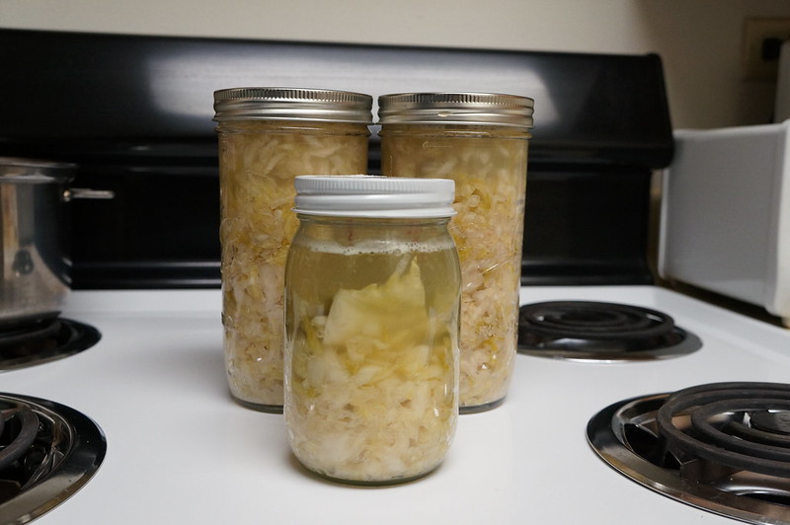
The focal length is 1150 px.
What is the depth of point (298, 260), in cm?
60.1
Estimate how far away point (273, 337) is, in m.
0.685
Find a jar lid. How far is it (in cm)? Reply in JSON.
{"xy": [374, 196], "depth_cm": 56.7}
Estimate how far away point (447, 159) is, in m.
0.663
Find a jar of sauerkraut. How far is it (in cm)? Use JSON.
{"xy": [268, 215], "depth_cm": 67.2}
